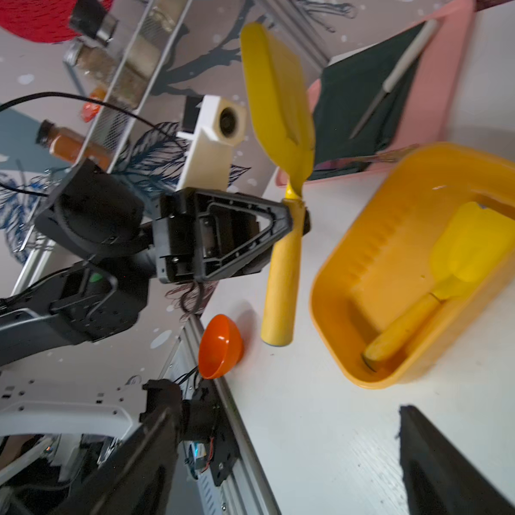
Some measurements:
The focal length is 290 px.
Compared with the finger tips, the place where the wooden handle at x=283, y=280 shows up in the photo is higher.
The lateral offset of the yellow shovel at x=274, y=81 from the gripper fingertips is 0.006 metres to the left.
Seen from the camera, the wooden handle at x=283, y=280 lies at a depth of 0.192 metres.
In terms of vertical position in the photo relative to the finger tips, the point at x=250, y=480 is further down.
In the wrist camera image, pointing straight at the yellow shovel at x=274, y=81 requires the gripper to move up.
